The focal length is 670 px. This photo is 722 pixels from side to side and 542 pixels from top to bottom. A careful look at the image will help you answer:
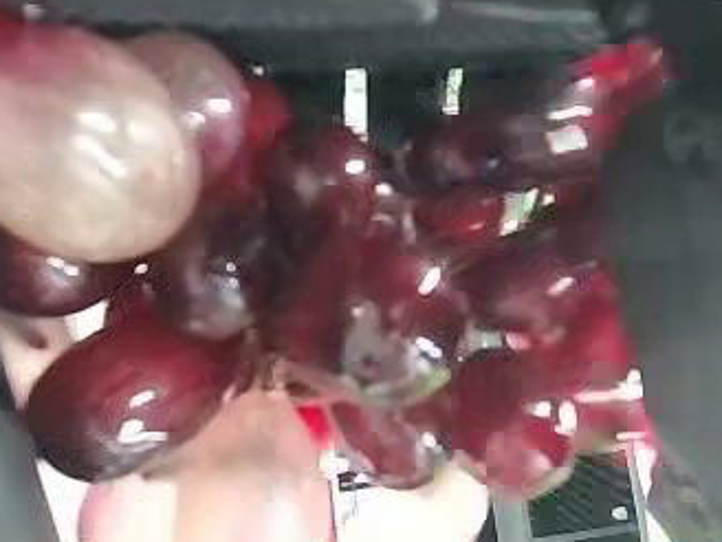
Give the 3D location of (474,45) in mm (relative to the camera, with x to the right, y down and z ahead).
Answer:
(13, -26, 76)

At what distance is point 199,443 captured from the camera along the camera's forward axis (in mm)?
120

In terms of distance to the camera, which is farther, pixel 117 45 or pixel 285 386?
pixel 285 386

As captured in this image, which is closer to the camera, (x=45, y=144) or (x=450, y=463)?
(x=45, y=144)

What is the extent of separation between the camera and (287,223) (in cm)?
8.9

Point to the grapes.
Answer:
(355,302)

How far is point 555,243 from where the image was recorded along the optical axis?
91mm

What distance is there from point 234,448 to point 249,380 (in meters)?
0.014

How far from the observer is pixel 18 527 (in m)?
0.078

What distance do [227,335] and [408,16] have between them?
48mm

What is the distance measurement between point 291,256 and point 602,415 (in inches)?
2.27

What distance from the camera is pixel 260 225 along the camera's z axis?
0.089 meters

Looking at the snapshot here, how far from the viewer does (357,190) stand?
0.089m

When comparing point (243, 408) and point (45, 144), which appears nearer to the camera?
point (45, 144)

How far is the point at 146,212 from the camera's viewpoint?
0.086 metres

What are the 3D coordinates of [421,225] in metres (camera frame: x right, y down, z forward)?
(0.009, -0.007, 0.104)

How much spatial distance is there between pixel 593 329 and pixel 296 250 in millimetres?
45

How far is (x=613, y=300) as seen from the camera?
8.9 centimetres
